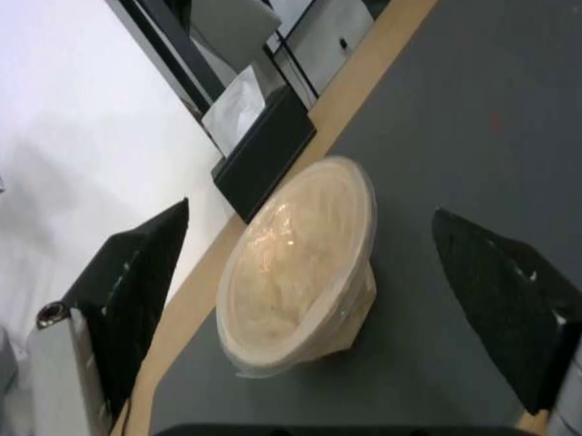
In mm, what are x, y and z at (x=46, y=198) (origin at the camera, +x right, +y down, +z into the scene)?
(-507, -30, 640)

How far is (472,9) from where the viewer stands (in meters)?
0.423

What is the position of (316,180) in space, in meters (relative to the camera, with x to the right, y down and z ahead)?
(0.025, -0.027, 0.314)

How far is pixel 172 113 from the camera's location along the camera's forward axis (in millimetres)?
690

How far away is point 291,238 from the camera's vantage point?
33.0 centimetres

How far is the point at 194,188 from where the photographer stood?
0.724 m

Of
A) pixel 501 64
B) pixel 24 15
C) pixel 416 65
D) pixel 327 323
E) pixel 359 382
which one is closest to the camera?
pixel 327 323

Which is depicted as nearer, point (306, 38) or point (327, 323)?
point (327, 323)

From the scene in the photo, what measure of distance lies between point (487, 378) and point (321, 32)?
307.0 centimetres

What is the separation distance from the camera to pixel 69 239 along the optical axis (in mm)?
661

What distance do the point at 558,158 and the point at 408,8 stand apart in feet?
1.701

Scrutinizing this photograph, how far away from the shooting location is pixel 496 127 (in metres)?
0.269

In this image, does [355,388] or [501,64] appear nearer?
[355,388]

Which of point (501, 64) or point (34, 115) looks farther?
point (34, 115)

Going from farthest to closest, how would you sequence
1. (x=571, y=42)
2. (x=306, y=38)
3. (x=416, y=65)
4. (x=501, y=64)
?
(x=306, y=38)
(x=416, y=65)
(x=501, y=64)
(x=571, y=42)

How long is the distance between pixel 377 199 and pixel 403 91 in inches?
6.47

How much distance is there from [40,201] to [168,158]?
0.869 feet

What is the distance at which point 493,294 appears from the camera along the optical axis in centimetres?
9.3

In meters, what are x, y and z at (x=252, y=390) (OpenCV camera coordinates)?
(-0.038, 0.127, 0.310)

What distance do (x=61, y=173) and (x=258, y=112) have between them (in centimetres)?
42.1

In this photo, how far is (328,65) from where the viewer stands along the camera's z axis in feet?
9.816

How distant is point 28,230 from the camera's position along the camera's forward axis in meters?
0.637

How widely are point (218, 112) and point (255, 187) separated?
0.132 m
